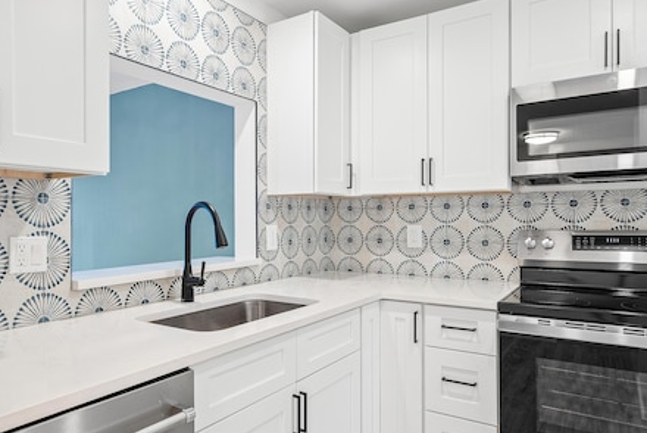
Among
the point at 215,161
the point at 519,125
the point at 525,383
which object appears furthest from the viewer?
the point at 215,161

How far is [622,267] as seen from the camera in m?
2.24

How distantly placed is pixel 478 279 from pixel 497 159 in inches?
27.5

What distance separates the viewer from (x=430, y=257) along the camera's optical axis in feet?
9.24

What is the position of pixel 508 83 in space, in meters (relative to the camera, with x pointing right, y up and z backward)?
(0.84, 0.61, -2.29)

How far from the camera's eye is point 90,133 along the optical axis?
1321 mm

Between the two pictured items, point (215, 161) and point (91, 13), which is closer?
point (91, 13)

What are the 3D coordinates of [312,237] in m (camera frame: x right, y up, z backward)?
(-0.07, -0.13, -2.94)

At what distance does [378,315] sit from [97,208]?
1769mm

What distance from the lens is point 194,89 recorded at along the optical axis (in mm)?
2187

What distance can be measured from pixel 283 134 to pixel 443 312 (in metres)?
1.17

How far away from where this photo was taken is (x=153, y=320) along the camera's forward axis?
1686 millimetres

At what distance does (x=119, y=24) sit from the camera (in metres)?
1.78

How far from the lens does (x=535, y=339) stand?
1.87 meters

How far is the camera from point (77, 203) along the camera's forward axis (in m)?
2.51

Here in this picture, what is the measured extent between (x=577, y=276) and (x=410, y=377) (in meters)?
0.90

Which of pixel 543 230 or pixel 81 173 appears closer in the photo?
pixel 81 173

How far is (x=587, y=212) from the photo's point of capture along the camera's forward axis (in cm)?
242

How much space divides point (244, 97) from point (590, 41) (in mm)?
1533

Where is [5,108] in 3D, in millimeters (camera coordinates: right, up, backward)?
(-761, 258, -1109)

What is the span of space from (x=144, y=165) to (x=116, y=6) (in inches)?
54.2

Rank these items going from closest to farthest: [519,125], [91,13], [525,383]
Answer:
[91,13], [525,383], [519,125]

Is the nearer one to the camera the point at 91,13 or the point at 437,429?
the point at 91,13
